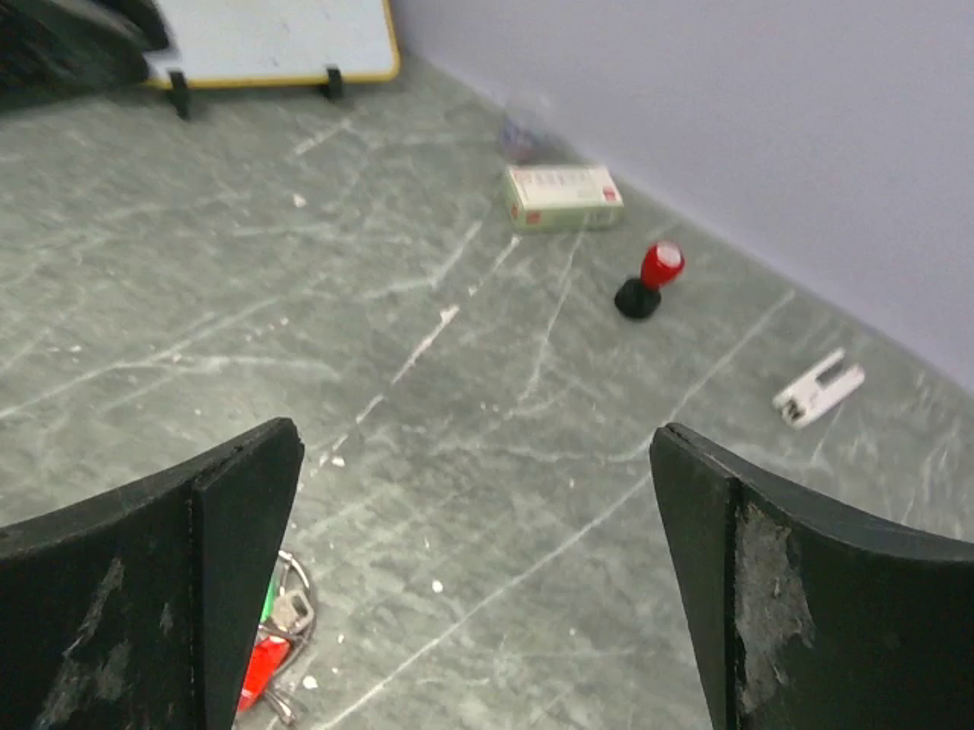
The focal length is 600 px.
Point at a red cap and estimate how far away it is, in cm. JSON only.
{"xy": [664, 262], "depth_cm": 51.9}
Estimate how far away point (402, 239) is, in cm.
55.6
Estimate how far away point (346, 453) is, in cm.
43.4
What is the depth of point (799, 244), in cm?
65.1
